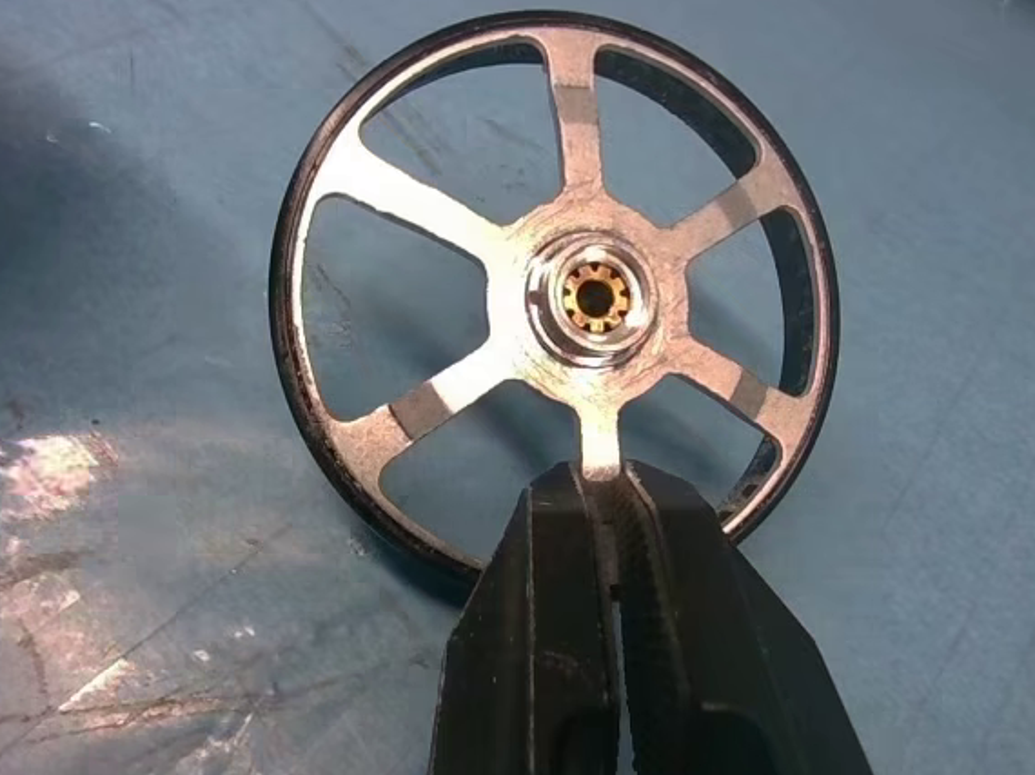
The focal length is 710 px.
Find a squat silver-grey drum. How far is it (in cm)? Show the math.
Pixel: (587, 280)
Edge pixels: (273, 327), (828, 247)
Apparent span = √((828 − 273)² + (327 − 247)²) = 561 px
Physical span ≈ 8.1 cm
Distance from the camera = focal length × physical span / apparent span = 710 × 8.1 / 561 = 10.3 cm
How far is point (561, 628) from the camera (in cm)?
6.6
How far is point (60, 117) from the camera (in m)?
0.137
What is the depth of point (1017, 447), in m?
0.152
